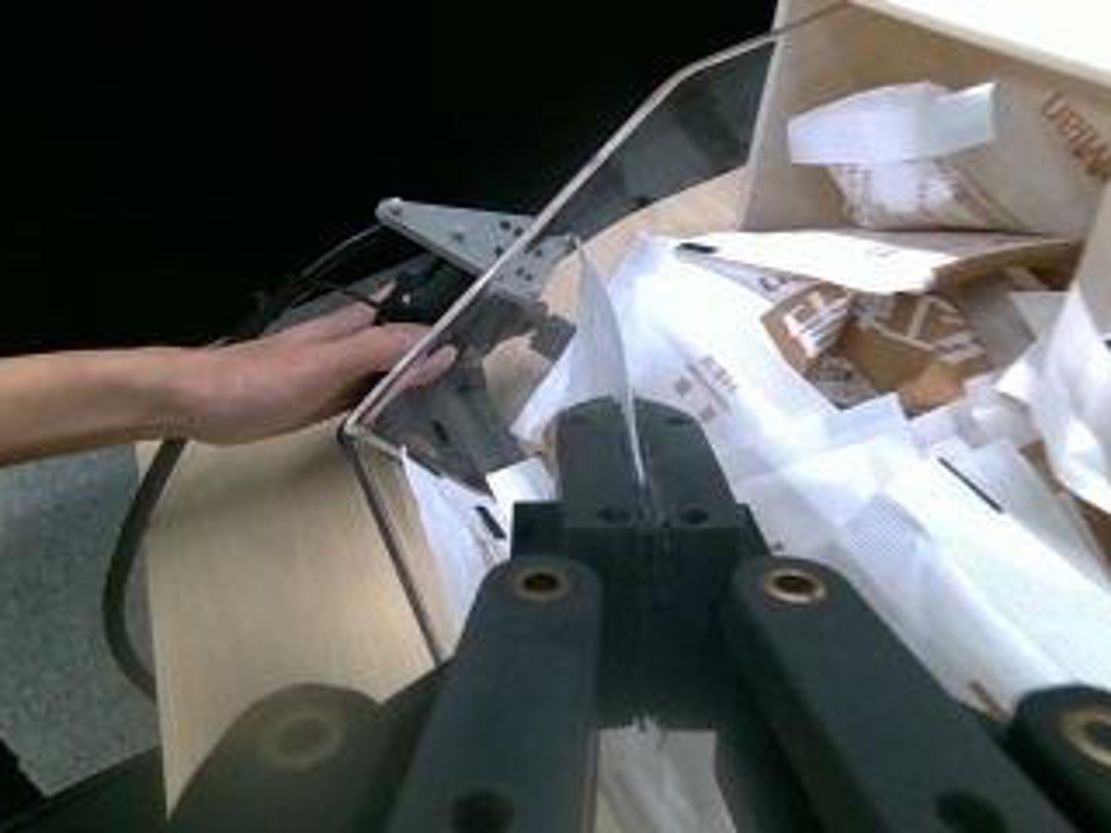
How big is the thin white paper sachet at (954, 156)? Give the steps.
Real span ≈ 4.9 cm
Edges: (788, 148), (1079, 163)
Span in pixels = √((1079 − 788)² + (163 − 148)²) = 291 px
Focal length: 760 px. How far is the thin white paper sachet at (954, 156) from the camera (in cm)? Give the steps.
Depth = focal length × real span ÷ span in pixels = 760 × 4.9 ÷ 291 = 12.8 cm
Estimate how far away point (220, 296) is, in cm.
52.6
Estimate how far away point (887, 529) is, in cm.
9.3
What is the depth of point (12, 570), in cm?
138.3
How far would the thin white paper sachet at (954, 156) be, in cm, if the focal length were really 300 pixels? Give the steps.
Depth = focal length × real span ÷ span in pixels = 300 × 4.9 ÷ 291 = 5.1 cm
